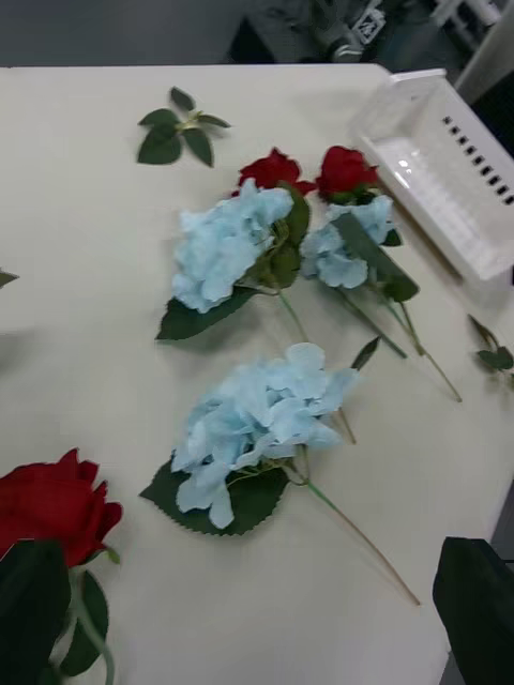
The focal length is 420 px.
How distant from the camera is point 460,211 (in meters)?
0.834

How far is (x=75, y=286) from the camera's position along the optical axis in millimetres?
362

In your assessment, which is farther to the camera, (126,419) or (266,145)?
(266,145)

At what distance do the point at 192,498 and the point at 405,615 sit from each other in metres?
0.242

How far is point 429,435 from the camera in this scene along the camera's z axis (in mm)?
509

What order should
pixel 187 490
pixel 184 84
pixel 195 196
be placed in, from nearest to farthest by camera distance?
1. pixel 187 490
2. pixel 195 196
3. pixel 184 84

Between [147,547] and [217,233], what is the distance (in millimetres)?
269

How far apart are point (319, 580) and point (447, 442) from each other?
0.843 ft

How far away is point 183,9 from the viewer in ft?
7.017

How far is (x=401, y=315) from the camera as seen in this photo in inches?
23.15

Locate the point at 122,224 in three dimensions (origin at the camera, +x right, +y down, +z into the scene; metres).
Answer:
(-0.131, -0.118, 0.416)

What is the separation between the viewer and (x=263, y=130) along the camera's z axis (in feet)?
2.023

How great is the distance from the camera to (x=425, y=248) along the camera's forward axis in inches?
27.86

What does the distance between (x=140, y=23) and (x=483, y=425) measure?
7.355 feet

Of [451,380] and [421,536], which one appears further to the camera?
[451,380]

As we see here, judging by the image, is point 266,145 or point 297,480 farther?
point 266,145

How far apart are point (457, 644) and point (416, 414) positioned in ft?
1.464

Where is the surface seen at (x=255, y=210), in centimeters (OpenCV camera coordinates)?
(0.1, -13.1, 41.3)

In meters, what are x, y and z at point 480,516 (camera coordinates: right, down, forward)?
(0.267, 0.206, 0.492)

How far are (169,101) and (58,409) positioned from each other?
1.392 feet

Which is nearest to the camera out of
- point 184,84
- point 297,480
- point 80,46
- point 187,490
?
point 187,490

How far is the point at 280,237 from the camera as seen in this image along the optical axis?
444 mm

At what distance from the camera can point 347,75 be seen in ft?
2.834
